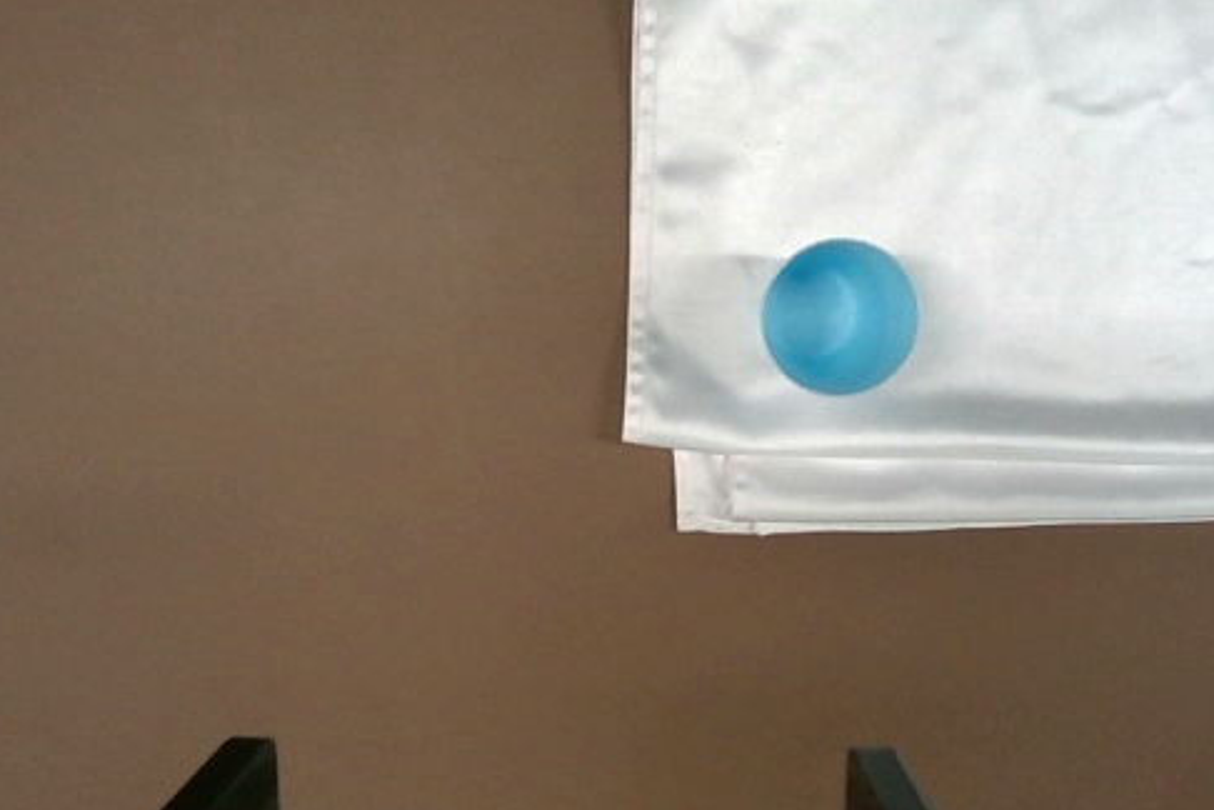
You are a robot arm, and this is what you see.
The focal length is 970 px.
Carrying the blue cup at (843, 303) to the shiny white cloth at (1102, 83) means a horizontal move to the right in the frame.
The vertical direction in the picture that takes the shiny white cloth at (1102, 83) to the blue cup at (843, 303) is down.
